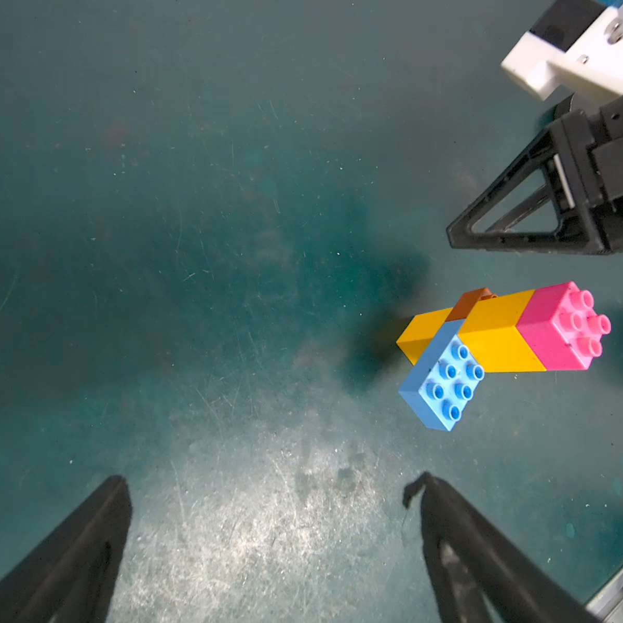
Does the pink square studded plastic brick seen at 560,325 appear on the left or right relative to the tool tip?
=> right
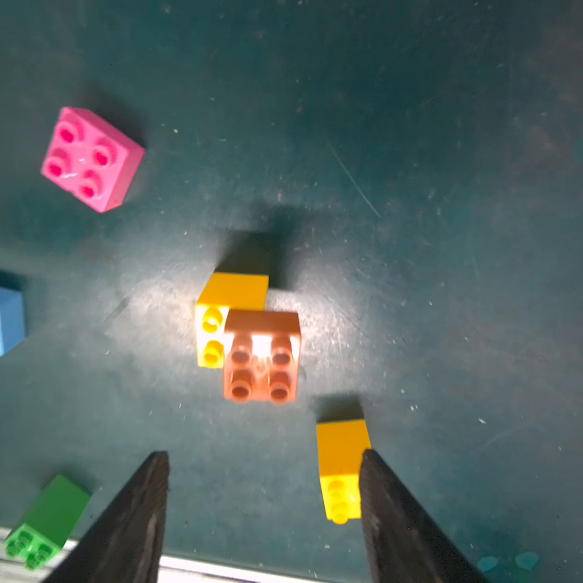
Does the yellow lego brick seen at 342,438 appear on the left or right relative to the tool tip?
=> right
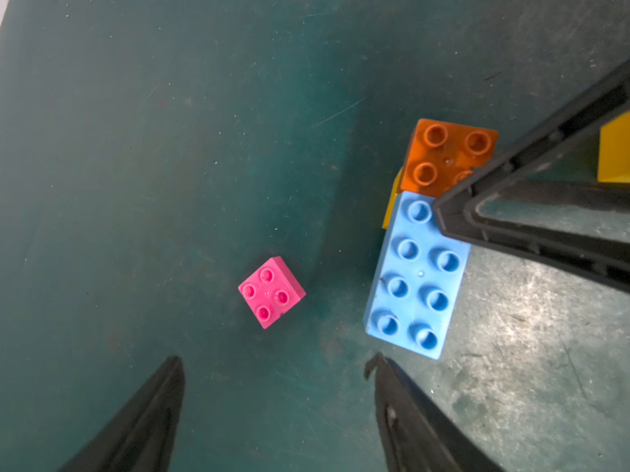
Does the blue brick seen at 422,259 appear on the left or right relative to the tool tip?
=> right
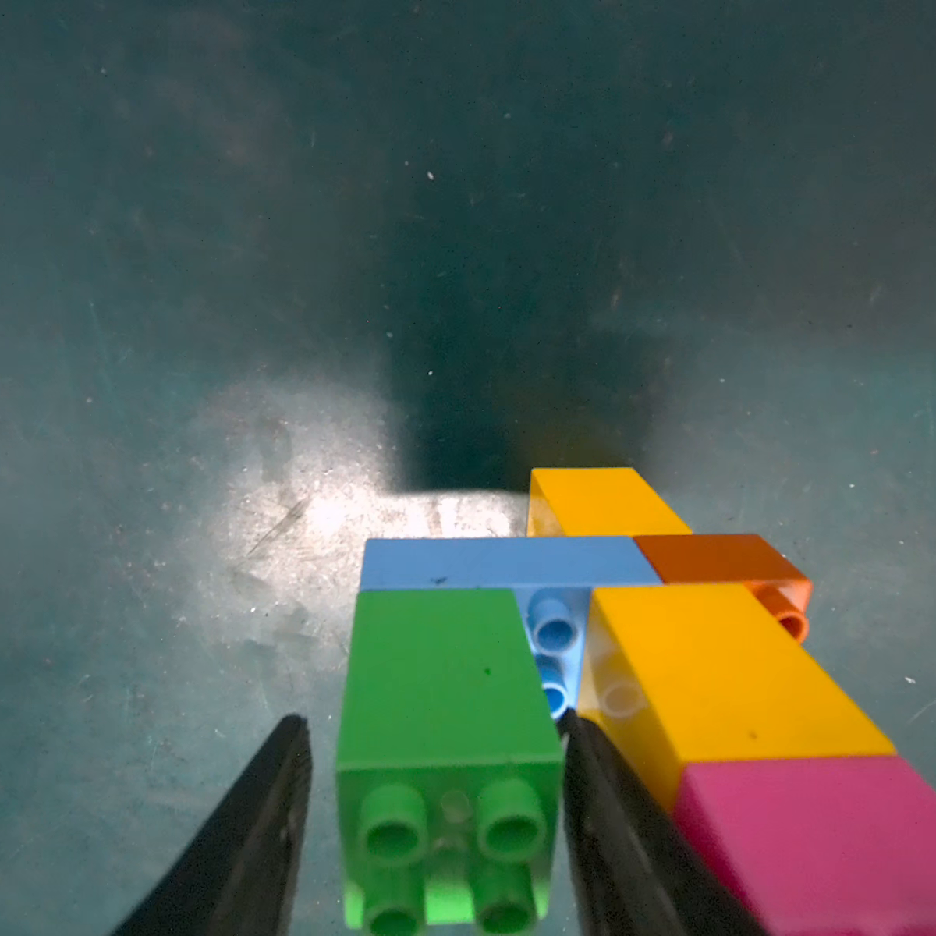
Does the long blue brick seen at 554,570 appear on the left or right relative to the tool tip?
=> right
